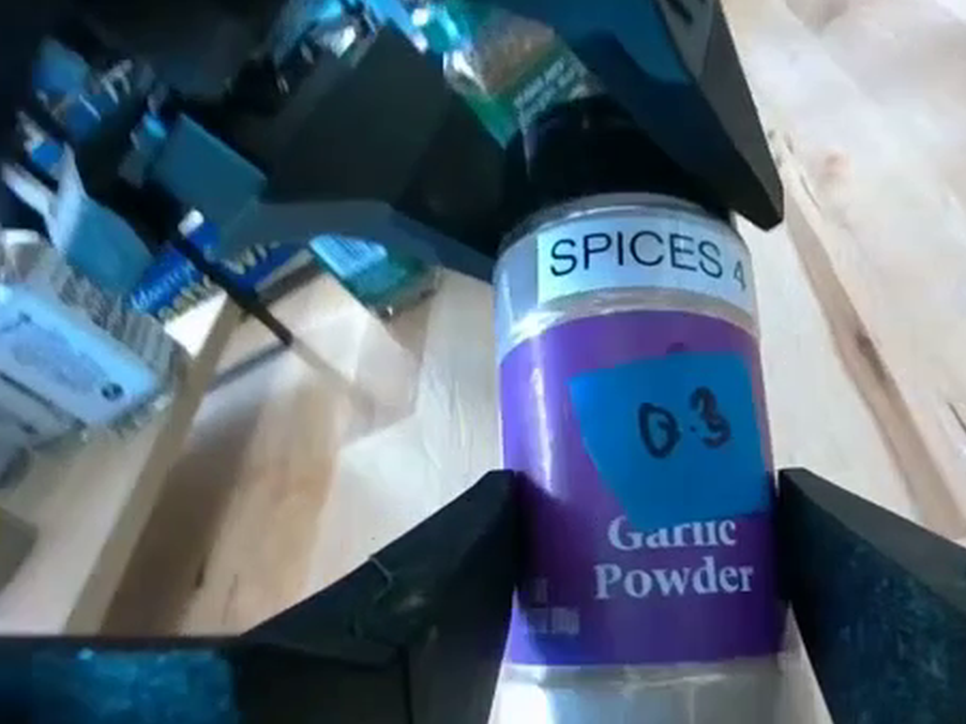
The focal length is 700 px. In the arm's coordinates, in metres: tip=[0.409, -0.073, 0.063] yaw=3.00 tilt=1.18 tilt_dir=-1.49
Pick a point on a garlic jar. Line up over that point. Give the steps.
Garlic jar: at (645, 450)
Spot straight below the gripper: (648, 504)
Gap right in the picture ~ 0.007 m
Gap up in the picture ~ -0.005 m (as if seen from straight overhead; perspective puts the point's pixel above the landing spot)
Picture right, in the arm's axes = (cos(yaw), sin(yaw)) = (cos(3.00), sin(3.00)) = (-0.990, 0.141)
Picture up, in the arm's axes = (-sin(yaw), cos(yaw)) = (-0.141, -0.990)
Move = gap right * picture right + gap up * picture up = 0.007 * (-0.990, 0.141) + (-0.005) * (-0.141, -0.990) = (-0.006, 0.006) m
Target = tip + move = (0.409, -0.073) + (-0.006, 0.006) = (0.403, -0.067) m
Distance to move = sqrt((-0.006)**2 + 0.006**2) = 0.008 m
Lined up before moving (within 0.02 m)? 0.008 < 0.02, so yes
